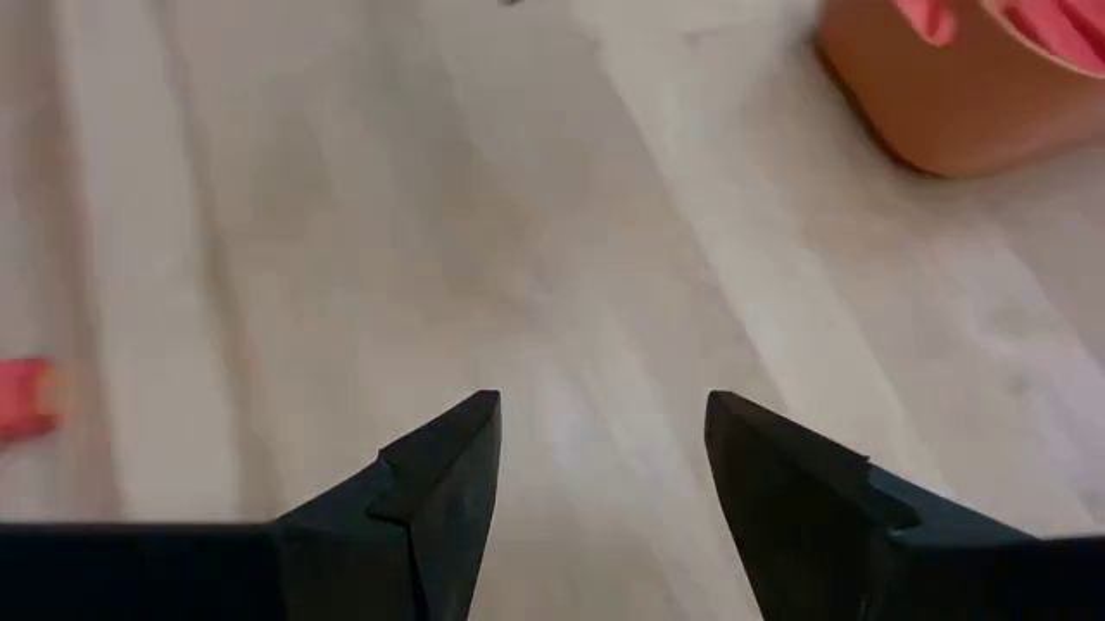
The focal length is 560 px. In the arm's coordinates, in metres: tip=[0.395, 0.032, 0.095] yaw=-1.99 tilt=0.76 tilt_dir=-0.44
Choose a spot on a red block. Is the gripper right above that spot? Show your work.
Red block: pixel (26, 395)
Spot straight below the gripper: (579, 471)
Error right in the image ≈ -0.187 m
Error up in the image ≈ 0.019 m
Image right, in the arm's axes = (cos(yaw), sin(yaw)) = (cos(-1.99), sin(-1.99)) = (-0.407, -0.913)
Image up, in the arm's axes = (-sin(yaw), cos(yaw)) = (0.913, -0.407)
Move = error right × image right + error up × image up = -0.187 × (-0.407, -0.913) + 0.019 × (0.913, -0.407) = (0.093, 0.163) m
Target = tip + move = (0.395, 0.032) + (0.093, 0.163) = (0.488, 0.195) m
Length of the move = √(0.093² + 0.163²) = 0.188 m
Lined up (within 0.02 m)? 0.188 ≥ 0.02, so no
